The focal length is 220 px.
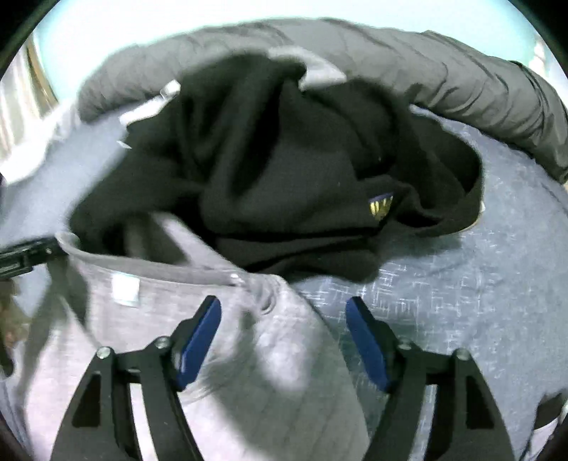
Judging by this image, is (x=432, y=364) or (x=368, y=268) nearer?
(x=432, y=364)

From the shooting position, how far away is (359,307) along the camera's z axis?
10.0 cm

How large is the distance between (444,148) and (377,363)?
16.1cm

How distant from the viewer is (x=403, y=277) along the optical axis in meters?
0.161

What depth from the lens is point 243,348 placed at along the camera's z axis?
126 millimetres

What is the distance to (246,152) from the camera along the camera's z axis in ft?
0.400

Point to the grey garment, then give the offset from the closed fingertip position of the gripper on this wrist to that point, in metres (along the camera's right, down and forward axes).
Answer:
(236, 354), offset (-0.032, 0.038, -0.006)

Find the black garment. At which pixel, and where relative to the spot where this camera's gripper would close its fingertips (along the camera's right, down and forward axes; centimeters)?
(284, 184), offset (-0.1, -6.7, -0.8)

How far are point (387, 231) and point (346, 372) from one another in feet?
0.351

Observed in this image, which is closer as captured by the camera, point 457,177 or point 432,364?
point 432,364

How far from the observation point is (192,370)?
6.9 cm

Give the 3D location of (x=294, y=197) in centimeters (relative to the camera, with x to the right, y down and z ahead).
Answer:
(0.5, -2.3, 12.1)

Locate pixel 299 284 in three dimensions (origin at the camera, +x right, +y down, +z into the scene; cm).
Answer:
(1.1, 3.5, 16.3)

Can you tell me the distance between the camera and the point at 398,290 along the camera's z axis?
156 mm

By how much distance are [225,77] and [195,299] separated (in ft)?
0.522

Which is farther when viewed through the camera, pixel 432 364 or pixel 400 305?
pixel 400 305

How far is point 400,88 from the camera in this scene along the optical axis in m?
0.312

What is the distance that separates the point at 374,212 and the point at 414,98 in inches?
15.03

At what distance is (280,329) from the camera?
134 millimetres
